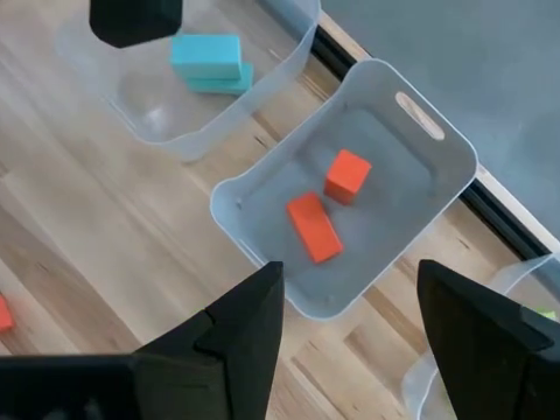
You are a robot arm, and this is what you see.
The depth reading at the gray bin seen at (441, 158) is 34.8 cm.
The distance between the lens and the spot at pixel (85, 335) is 37.4 cm.
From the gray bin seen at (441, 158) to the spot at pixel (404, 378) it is 21.5 cm.
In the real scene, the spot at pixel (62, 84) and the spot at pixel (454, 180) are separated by 41.4 cm, point to point.
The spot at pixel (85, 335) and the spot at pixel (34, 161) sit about 18.3 cm from each other.
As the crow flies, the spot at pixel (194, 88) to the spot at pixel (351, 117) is 17.0 cm.
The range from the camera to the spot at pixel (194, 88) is 41.2 cm.
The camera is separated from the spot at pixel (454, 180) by 33.6 cm.
